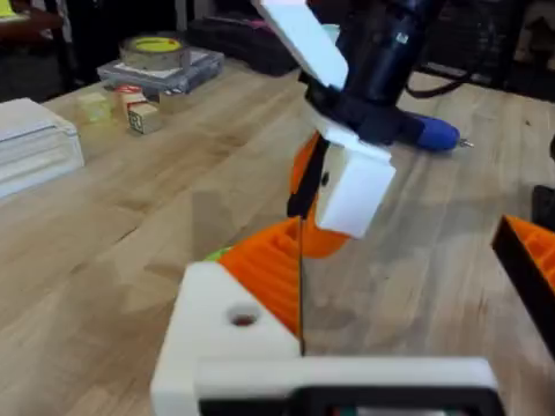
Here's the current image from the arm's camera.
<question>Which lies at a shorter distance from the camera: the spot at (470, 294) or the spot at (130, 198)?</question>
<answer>spot at (470, 294)</answer>
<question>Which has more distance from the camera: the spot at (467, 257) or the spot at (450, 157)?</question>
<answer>spot at (450, 157)</answer>
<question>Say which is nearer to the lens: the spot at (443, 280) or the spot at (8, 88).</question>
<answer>spot at (443, 280)</answer>
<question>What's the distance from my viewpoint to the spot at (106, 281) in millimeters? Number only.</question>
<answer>376</answer>
